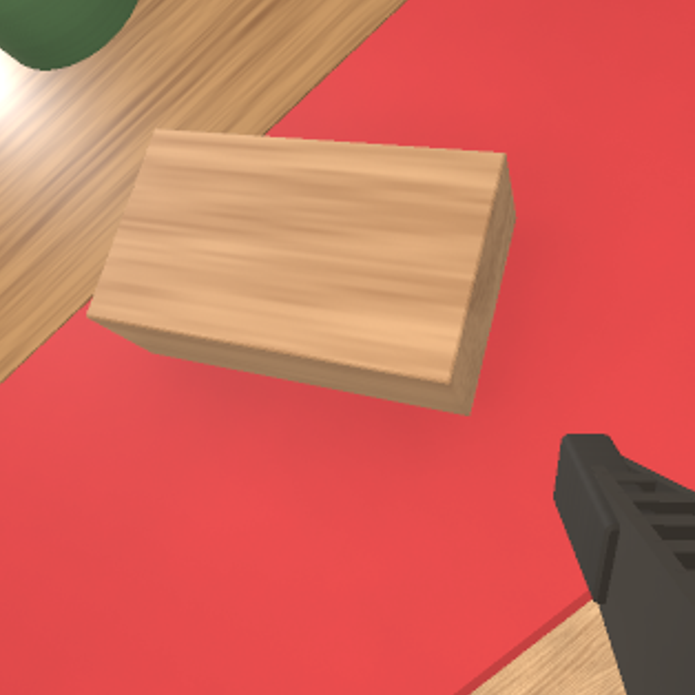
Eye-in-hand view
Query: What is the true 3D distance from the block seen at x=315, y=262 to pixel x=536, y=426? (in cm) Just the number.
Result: 6.3
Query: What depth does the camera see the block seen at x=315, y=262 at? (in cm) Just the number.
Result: 15.5
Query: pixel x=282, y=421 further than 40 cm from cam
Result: no
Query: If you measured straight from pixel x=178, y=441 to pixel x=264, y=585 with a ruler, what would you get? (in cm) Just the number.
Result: 4.6
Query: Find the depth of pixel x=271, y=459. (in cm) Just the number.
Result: 17.5
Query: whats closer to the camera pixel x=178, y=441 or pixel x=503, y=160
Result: pixel x=503, y=160
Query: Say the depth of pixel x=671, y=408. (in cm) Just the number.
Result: 14.8
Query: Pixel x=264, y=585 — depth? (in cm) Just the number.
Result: 16.4
